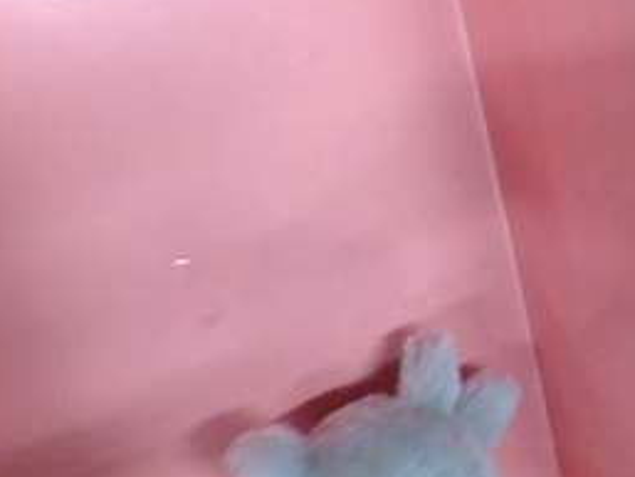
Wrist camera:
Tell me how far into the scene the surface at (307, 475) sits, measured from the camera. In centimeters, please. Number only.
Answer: 29.2
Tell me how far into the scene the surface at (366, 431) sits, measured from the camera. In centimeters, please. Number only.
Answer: 30.1
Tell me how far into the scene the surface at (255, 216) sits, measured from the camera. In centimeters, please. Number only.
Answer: 31.2
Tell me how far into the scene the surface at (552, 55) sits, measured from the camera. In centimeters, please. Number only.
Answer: 27.7
